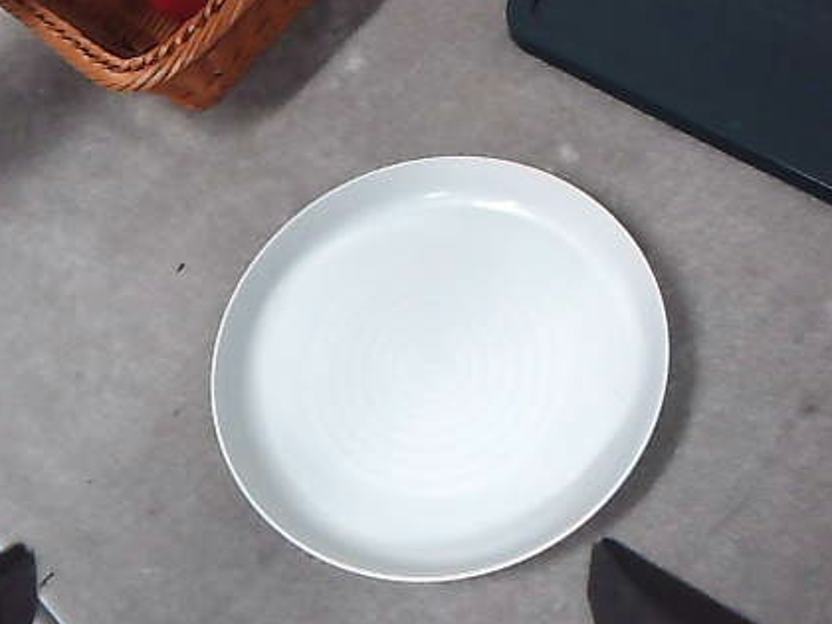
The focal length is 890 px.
Question: What's the distance to the plate at [440, 373] from the camera position?
Answer: 37.2 centimeters

Question: Estimate the plate at [440, 373]'s real width, not how big it looks in the image.
Answer: 18.5 centimeters

